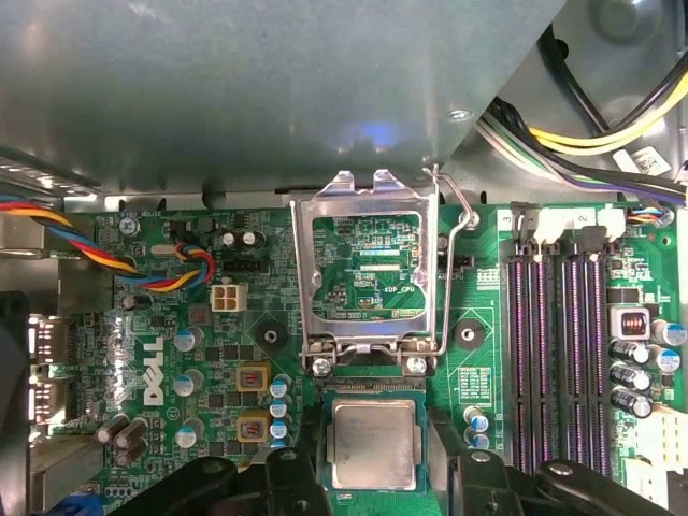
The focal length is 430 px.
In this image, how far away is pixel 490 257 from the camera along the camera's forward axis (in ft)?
0.528

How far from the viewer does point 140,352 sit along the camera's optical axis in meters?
0.164

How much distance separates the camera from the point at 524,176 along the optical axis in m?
0.170

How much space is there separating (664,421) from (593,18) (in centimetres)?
15.9

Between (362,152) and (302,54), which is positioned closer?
(302,54)

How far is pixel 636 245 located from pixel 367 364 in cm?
11.2

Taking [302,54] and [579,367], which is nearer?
[302,54]

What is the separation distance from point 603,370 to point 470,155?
0.095 m

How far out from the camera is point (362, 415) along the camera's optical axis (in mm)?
156

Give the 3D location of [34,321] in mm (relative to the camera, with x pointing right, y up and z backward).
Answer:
(-116, -22, -158)

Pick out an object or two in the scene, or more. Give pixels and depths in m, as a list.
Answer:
- cpu (373,449): 0.156 m
- open motherboard socket (371,384): 0.157 m

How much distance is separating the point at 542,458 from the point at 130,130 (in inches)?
6.61

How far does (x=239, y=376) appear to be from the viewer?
155mm

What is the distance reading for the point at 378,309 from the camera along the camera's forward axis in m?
0.162

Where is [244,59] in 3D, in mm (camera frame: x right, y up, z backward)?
(-16, 34, -69)

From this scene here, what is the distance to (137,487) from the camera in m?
0.163

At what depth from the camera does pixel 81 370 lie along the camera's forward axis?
165 mm

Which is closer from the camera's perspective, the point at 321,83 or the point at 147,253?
the point at 321,83
